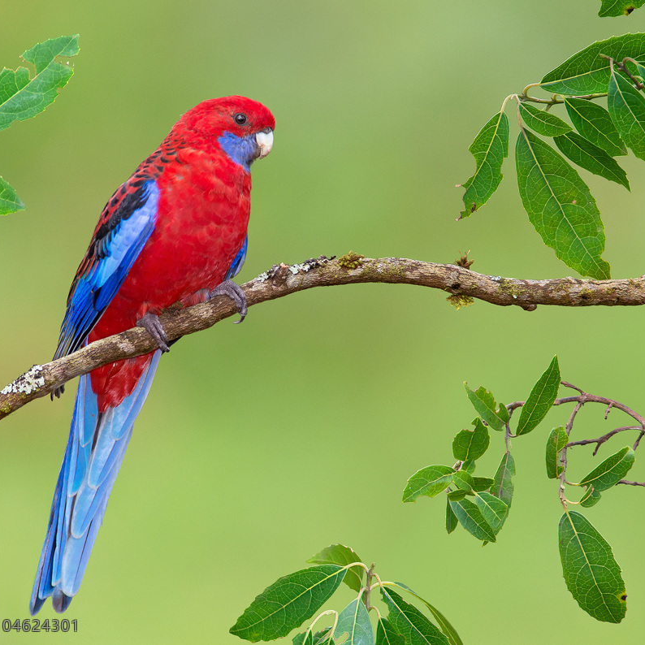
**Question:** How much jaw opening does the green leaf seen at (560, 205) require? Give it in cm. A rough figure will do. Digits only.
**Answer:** 4

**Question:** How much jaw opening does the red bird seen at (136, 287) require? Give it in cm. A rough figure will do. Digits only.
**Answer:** 11

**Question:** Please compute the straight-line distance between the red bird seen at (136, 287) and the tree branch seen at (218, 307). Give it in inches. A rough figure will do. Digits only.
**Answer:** 3

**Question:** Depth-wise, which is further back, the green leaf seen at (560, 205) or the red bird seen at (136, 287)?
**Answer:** red bird

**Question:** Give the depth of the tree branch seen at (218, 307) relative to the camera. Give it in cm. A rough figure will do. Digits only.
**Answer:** 63

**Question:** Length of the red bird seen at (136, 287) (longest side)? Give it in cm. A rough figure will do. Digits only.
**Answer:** 36

